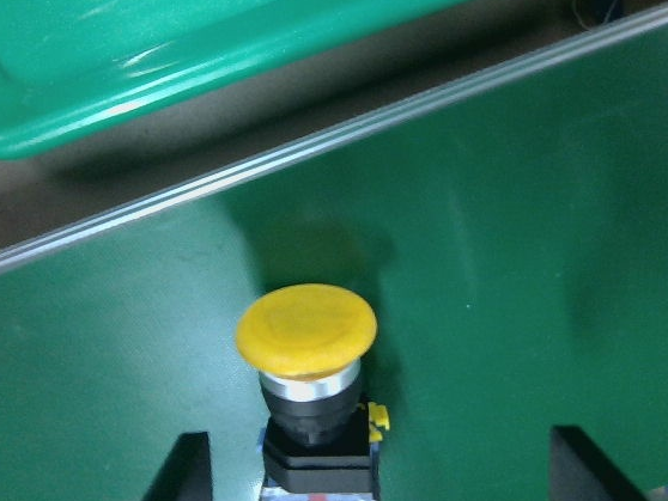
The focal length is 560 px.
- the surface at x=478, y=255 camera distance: 16.3 centimetres
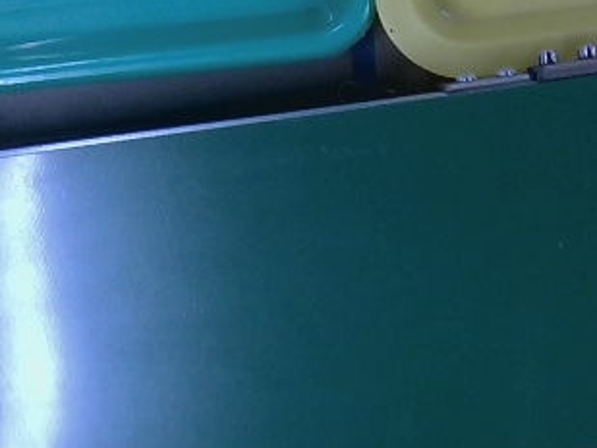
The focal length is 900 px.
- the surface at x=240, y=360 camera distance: 35.7 centimetres
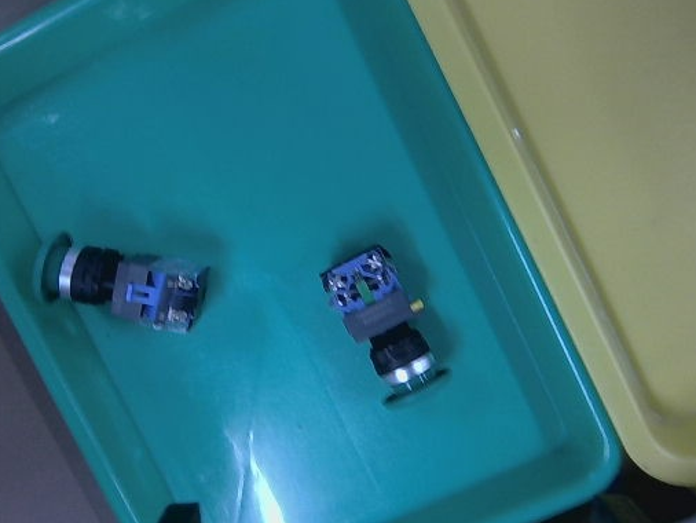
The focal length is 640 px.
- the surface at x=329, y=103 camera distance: 32.6 centimetres
